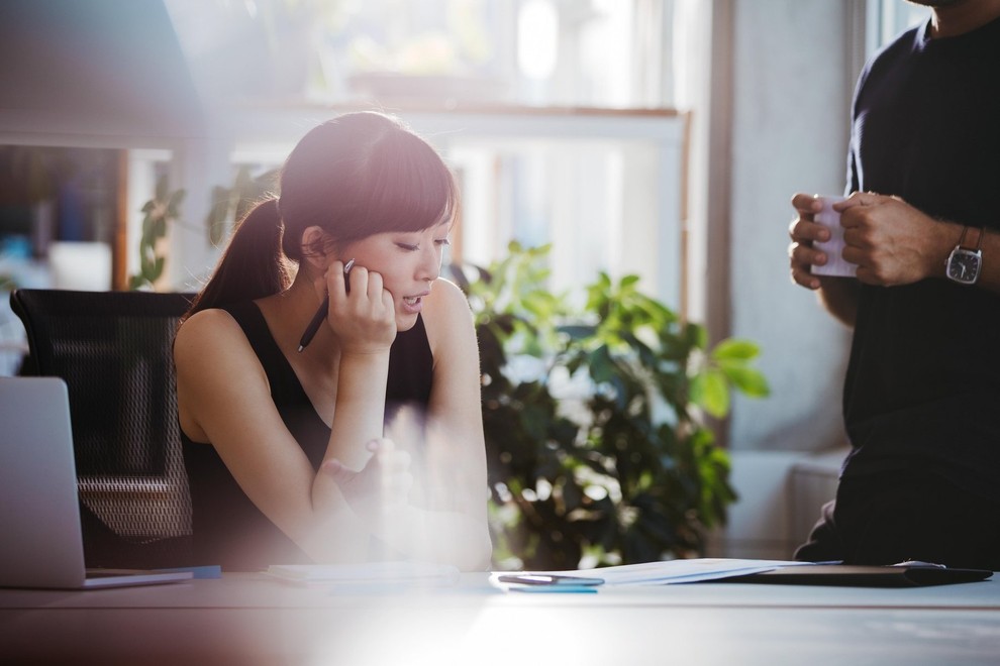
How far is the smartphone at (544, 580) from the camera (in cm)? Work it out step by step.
Edges: (496, 578), (603, 582)
Actual span parallel to the image plane ≈ 11.2 cm
Span in pixels = √((603 - 496)² + (582 - 578)²) = 107 px
Focal length ≈ 2710 px
Distance = focal length · actual span / span in pixels = 2710 · 11.2 / 107 = 283.7 cm
